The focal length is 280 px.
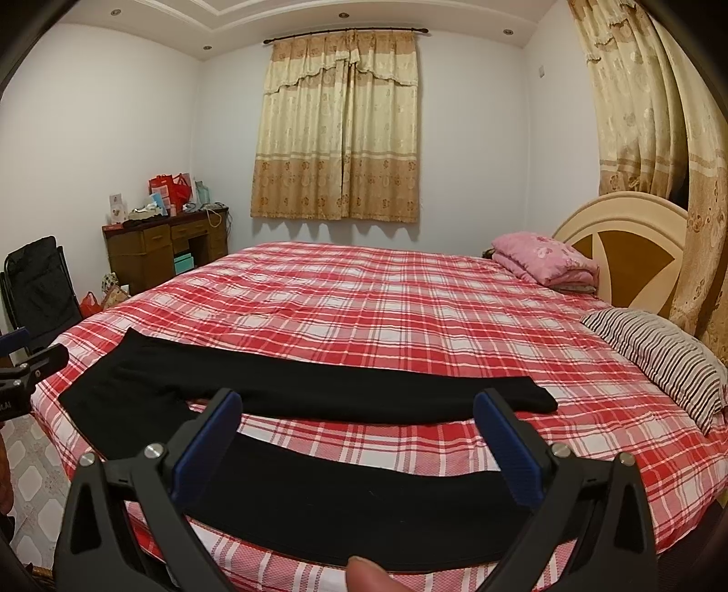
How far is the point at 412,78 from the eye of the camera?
5.680ft

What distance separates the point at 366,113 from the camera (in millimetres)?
1941

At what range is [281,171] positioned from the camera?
226.9 centimetres

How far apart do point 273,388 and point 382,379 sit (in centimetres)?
17.9

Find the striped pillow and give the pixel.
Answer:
(659, 359)

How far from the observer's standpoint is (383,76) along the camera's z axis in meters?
1.767

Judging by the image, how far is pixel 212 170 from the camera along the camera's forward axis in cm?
239.8

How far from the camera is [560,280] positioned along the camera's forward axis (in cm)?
98.2

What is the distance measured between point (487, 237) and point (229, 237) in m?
2.539

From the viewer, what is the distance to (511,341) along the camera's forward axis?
0.598 meters

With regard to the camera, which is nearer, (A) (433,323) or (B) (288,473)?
(B) (288,473)

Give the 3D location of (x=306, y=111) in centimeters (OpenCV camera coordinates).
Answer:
(-43.5, -179.2, 201.6)

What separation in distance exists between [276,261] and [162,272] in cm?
127.0

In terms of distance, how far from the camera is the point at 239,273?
985 mm

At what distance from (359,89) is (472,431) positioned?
8.566 ft

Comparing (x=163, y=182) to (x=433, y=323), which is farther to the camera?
(x=163, y=182)

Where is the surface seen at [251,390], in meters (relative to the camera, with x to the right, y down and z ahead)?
(-0.155, 0.121, 0.387)

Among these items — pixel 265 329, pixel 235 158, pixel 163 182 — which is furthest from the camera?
pixel 235 158
